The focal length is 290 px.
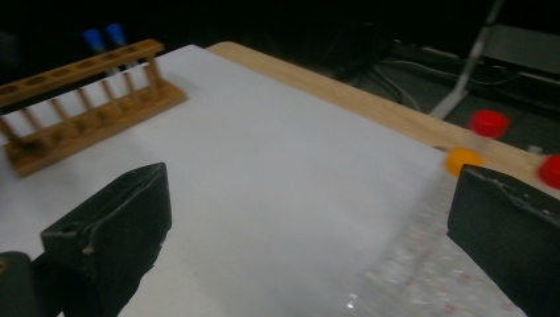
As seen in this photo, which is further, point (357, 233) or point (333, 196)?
point (333, 196)

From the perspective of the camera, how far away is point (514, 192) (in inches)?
2.67

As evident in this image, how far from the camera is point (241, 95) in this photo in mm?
479

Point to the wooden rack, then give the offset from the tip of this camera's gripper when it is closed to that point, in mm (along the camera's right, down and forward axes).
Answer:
(85, 99), offset (-260, -82, 256)

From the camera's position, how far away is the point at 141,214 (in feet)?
0.236

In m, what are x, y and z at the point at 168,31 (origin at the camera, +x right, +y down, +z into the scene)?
(-0.457, -0.523, 1.175)

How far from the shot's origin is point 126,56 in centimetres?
40.9

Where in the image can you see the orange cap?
(462, 159)

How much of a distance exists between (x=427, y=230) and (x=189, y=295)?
22.9 centimetres

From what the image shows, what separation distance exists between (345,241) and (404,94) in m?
1.541

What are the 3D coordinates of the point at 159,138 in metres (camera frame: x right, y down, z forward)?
(-0.170, -0.028, 0.403)

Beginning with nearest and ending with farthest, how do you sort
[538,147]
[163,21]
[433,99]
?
[163,21] → [538,147] → [433,99]

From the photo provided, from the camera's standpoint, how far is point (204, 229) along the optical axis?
293 millimetres

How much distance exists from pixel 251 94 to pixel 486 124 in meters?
0.347

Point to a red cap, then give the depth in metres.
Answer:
(488,122), 0.206 metres

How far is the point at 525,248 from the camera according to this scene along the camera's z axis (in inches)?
2.55

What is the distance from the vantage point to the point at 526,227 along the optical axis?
6.4 centimetres

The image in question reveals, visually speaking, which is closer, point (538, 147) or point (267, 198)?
point (267, 198)

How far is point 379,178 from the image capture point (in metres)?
0.336

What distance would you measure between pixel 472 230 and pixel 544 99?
1992 millimetres
